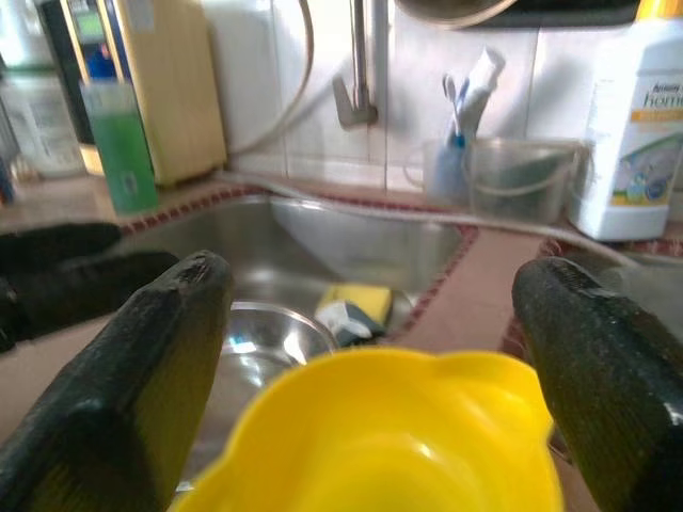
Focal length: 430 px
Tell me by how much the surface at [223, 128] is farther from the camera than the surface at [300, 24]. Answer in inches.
5.8
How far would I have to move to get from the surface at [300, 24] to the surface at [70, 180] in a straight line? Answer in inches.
20.4
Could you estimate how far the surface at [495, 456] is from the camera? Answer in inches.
6.6
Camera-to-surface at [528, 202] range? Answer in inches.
17.9
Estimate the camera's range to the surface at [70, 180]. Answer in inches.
31.5
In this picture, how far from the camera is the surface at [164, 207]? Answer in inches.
24.6
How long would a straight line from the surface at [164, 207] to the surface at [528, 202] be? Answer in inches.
19.2
